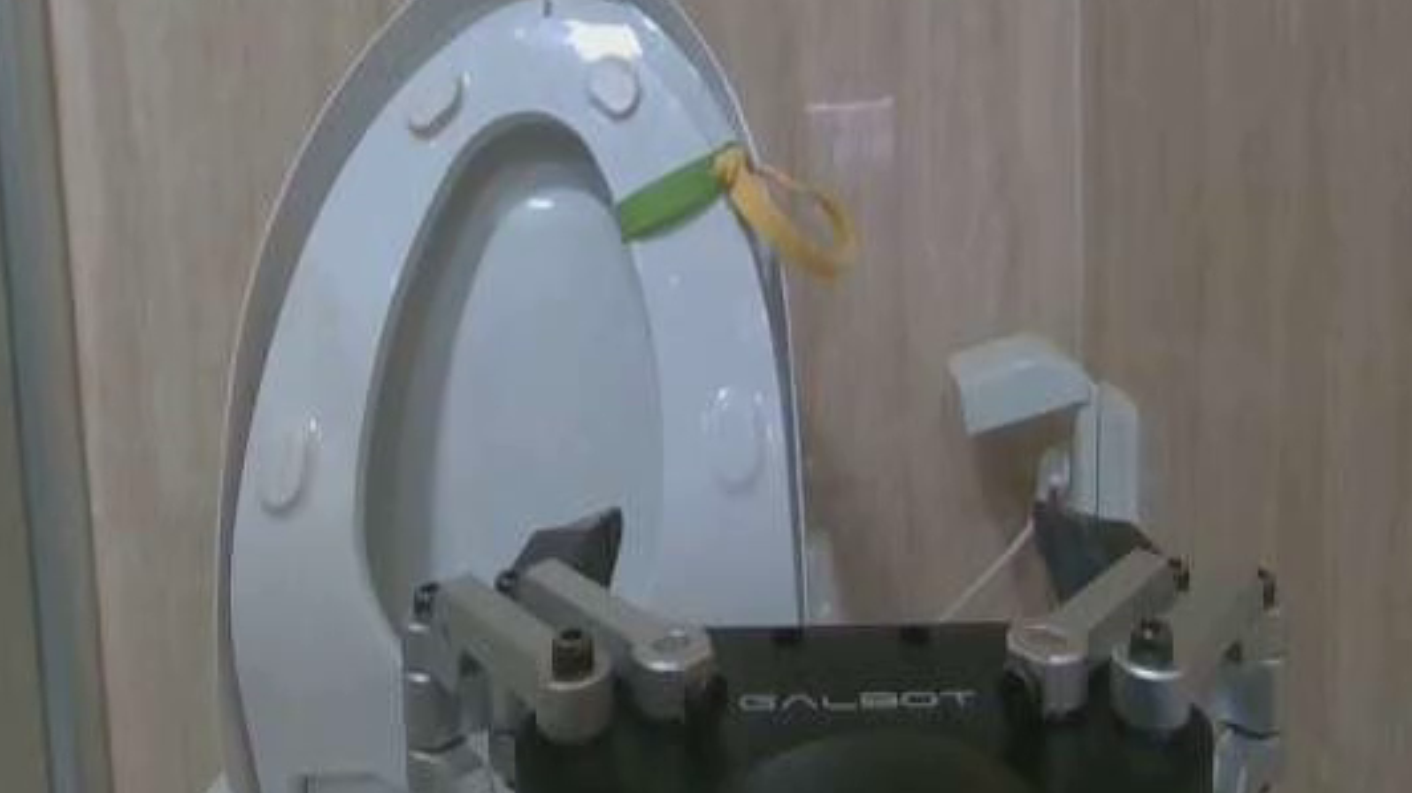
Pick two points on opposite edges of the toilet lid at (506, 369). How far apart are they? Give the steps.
Real span ≈ 36.5 cm
Edges: (231, 386), (788, 353)
Span in the image = sqrt((788 - 231)^2 + (386 - 353)^2) = 558 px
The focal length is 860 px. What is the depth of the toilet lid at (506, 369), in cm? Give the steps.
Distance from the camera = focal length * real span / span in the image = 860 * 36.5 / 558 = 56.3 cm
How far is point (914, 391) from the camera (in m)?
0.89
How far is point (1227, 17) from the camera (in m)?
0.59
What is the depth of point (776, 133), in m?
0.88
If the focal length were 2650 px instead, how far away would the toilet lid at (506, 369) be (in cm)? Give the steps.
Distance from the camera = focal length * real span / span in the image = 2650 * 36.5 / 558 = 173.3 cm
